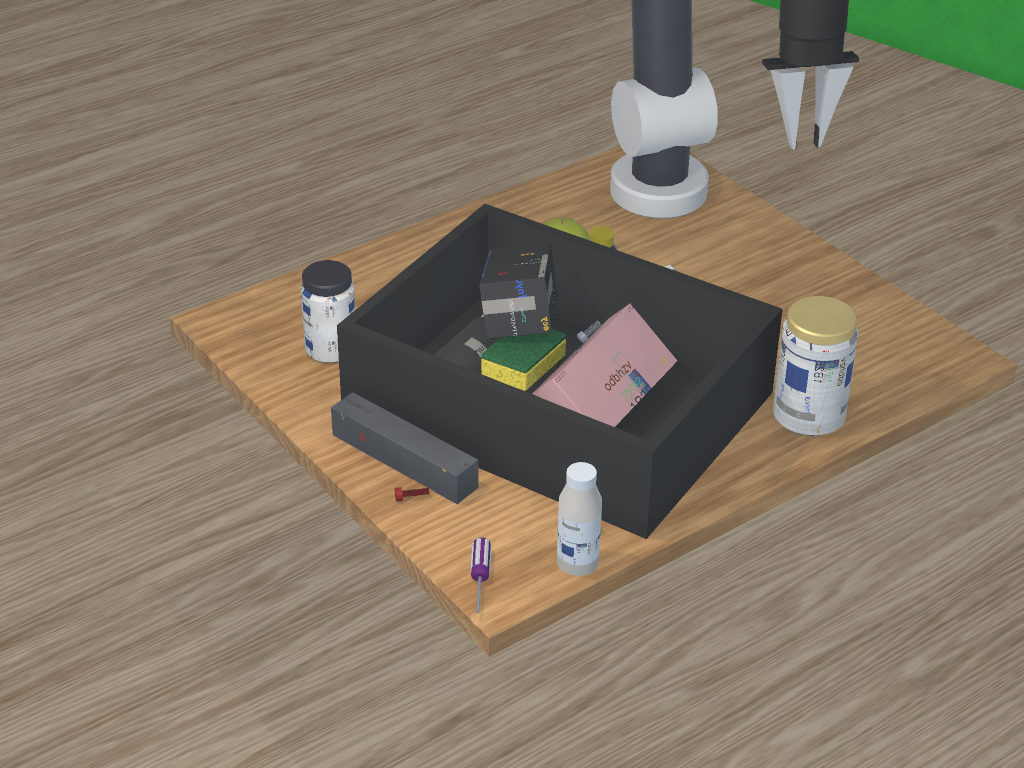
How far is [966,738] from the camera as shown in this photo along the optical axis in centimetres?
290.0

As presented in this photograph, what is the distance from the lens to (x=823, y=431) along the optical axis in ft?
6.988

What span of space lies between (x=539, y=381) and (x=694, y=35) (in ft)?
9.087

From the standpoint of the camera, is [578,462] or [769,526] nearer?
[578,462]

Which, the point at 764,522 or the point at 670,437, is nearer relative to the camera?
the point at 670,437

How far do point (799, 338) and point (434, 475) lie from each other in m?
0.425

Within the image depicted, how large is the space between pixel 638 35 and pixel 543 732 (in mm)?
1105

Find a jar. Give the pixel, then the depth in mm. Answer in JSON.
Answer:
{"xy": [325, 307], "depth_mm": 2181}

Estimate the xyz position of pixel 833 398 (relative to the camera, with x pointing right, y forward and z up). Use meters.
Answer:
(0.357, 2.104, -0.016)

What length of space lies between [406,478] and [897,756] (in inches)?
45.52

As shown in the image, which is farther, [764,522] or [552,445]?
[764,522]

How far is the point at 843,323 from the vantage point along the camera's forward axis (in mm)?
2068

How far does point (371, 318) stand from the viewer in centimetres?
212.8

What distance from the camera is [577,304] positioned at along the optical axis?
2280mm

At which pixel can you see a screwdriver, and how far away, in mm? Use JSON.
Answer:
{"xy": [480, 563], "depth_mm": 1942}

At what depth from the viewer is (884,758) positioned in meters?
2.867

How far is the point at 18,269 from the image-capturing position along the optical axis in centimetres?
387.3

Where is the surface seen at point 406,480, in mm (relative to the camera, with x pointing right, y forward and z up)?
(-116, 2072, -106)

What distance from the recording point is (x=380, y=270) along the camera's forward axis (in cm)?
239.2
